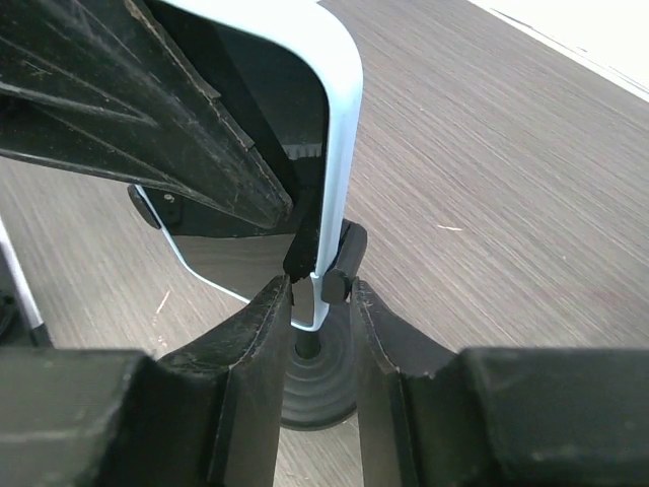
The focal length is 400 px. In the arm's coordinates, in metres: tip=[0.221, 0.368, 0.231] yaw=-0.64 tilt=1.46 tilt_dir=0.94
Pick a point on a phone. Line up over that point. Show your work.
Phone: pixel (287, 73)
Where the gripper would land: (318, 291)
Gap right in the picture ~ 0.000 m
Gap up in the picture ~ -0.002 m
Picture right, in the arm's axes = (cos(yaw), sin(yaw)) = (cos(-0.64), sin(-0.64)) = (0.802, -0.597)
Picture up, in the arm's axes = (-sin(yaw), cos(yaw)) = (0.597, 0.802)
Move = gap right * picture right + gap up * picture up = 0.000 * (0.802, -0.597) + (-0.002) * (0.597, 0.802) = (-0.001, -0.002) m
Target = tip + move = (0.221, 0.368) + (-0.001, -0.002) = (0.220, 0.366) m
Length of the move = sqrt((-0.001)**2 + (-0.002)**2) = 0.002 m
Already lined up (within 0.02 m)? 0.002 < 0.02, so yes
